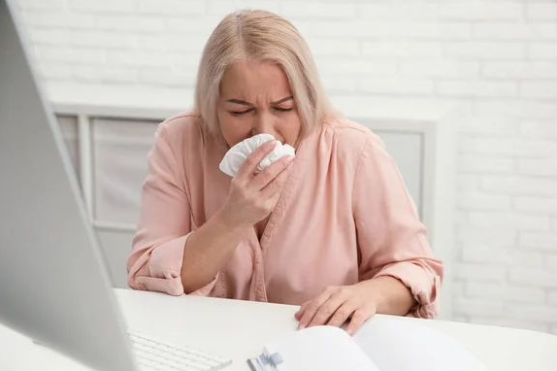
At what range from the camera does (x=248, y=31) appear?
1.51 metres

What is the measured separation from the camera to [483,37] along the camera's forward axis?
2.82m

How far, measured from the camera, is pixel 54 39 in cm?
328

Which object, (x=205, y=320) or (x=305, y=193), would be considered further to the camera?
(x=305, y=193)

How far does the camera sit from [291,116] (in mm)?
1508

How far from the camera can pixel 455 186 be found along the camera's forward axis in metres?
2.90

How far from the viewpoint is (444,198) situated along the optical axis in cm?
270

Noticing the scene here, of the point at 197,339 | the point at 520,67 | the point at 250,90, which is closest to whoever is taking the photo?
the point at 197,339

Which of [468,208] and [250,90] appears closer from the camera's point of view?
[250,90]

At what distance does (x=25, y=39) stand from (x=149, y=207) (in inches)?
39.4

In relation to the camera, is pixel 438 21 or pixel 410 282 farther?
pixel 438 21

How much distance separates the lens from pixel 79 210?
0.62 metres

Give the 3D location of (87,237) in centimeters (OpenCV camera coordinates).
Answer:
(-14, 4, 62)

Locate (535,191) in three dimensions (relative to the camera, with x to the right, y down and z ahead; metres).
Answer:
(0.88, 0.02, 2.85)

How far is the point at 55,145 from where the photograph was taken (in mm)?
608

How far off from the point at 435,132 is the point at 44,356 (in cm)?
169

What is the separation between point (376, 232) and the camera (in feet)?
5.09

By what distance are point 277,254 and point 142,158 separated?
1.34m

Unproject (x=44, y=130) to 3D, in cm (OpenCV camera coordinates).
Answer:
(-17, -4, 61)

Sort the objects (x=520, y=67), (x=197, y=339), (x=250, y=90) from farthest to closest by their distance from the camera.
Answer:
(x=520, y=67), (x=250, y=90), (x=197, y=339)

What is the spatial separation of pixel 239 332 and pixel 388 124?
4.42ft

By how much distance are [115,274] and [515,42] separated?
1599 millimetres

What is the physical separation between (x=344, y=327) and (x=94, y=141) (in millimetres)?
1771
